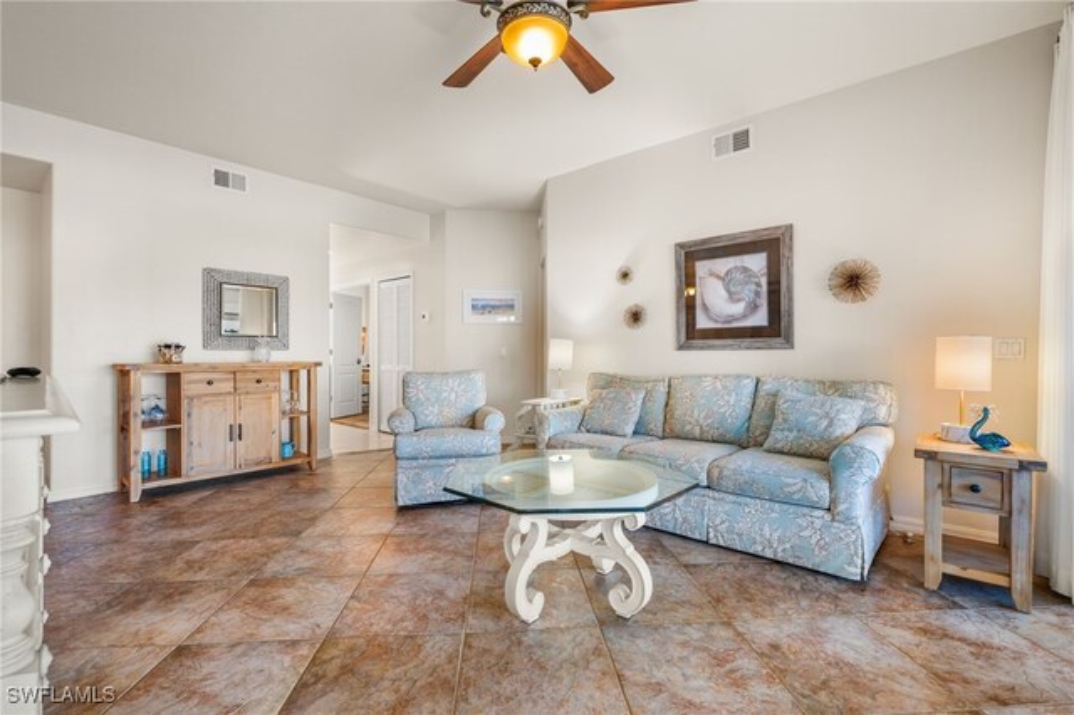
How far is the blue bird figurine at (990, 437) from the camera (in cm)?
220.7
